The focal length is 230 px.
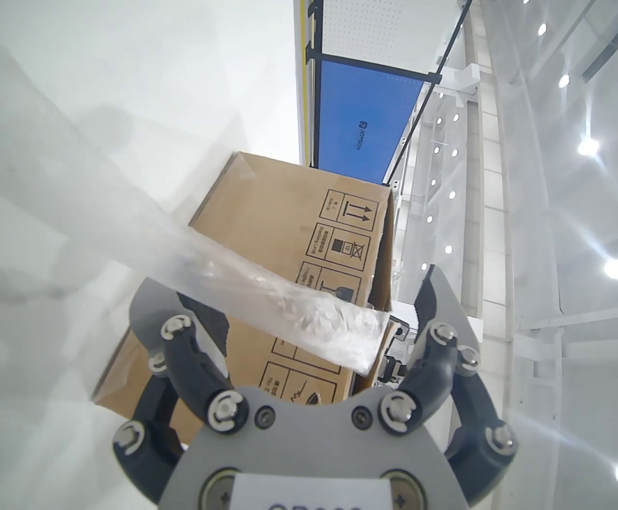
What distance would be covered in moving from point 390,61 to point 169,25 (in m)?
2.377

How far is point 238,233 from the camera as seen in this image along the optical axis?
197 mm

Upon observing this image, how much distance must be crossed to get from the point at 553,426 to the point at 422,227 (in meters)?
5.410

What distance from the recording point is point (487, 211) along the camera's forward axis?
5.681m

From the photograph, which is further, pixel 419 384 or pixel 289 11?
pixel 289 11

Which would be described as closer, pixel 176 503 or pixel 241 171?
pixel 176 503

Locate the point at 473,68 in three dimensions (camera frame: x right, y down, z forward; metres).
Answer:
(3.863, -4.544, 5.202)

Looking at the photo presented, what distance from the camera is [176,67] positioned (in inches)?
5.58

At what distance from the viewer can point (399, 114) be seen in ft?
7.292

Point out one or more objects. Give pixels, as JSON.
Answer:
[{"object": "clear tape strip", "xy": [271, 299]}]

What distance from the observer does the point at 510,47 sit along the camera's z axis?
18.301 feet

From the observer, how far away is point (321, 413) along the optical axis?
0.204 feet

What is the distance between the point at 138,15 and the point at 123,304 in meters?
0.172

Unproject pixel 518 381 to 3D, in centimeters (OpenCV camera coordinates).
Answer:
(396.1, 245.3, 417.9)

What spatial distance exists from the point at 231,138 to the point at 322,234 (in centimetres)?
13.7

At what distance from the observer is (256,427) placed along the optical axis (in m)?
0.058

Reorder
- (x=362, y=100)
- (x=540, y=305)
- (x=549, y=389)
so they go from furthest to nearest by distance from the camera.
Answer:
(x=540, y=305)
(x=549, y=389)
(x=362, y=100)

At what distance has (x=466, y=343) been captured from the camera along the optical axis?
0.080m
